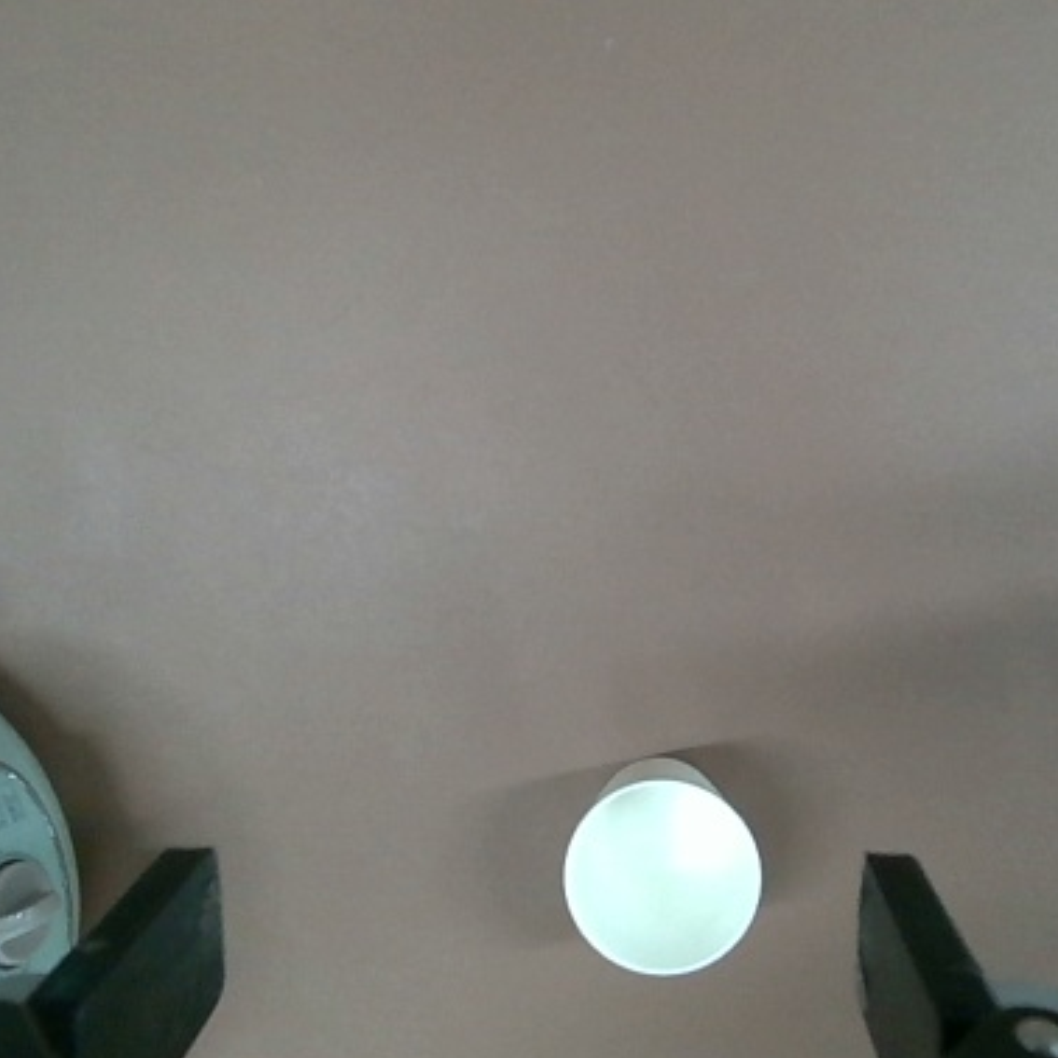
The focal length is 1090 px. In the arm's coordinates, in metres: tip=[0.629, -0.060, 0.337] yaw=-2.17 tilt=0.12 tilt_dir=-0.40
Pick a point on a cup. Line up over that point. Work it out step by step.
Cup: pixel (664, 860)
Going straight down, the gripper lands at: (607, 658)
Error right in the image ≈ 0.024 m
Error up in the image ≈ -0.070 m
Image right, in the arm's axes = (cos(yaw), sin(yaw)) = (cos(-2.17), sin(-2.17)) = (-0.564, -0.826)
Image up, in the arm's axes = (-sin(yaw), cos(yaw)) = (0.826, -0.564)
Move = error right · image right + error up · image up = 0.024 · (-0.564, -0.826) + (-0.070) · (0.826, -0.564) = (-0.071, 0.020) m
Goal = tip + move = (0.629, -0.060) + (-0.071, 0.020) = (0.558, -0.040) m
Distance to move = √((-0.071)² + 0.020²) = 0.074 m
Lined up before the move (within 0.02 m)? 0.074 ≥ 0.02, so no
